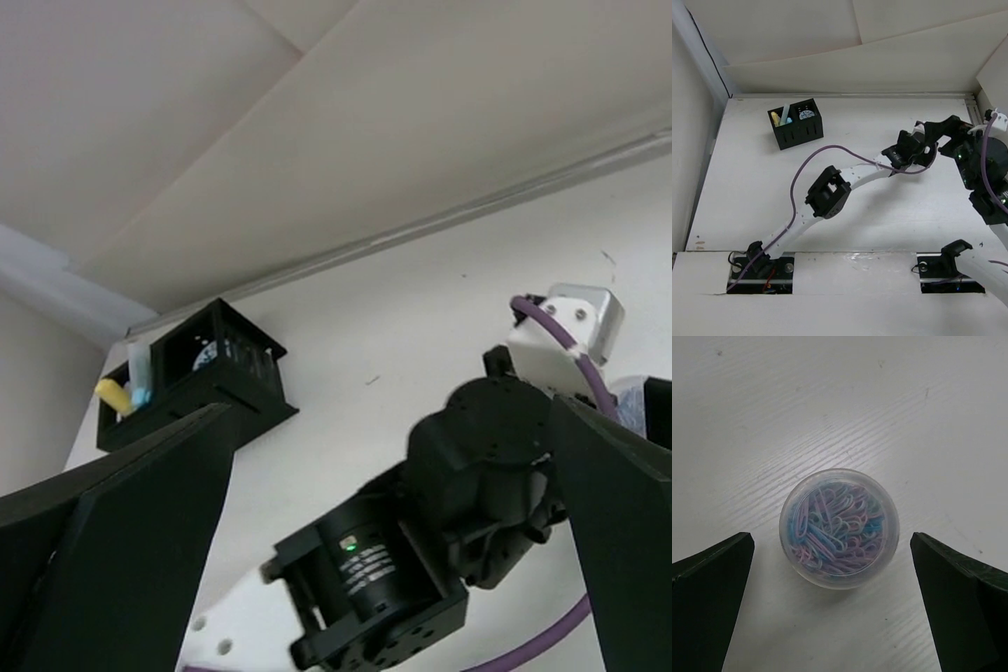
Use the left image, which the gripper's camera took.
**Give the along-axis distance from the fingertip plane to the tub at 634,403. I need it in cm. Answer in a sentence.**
Measured along the approach axis, the fingertips are short of the tub at 634,403 by 10.1 centimetres.

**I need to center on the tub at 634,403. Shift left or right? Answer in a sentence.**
For alignment with the tub at 634,403, the direction of travel is right.

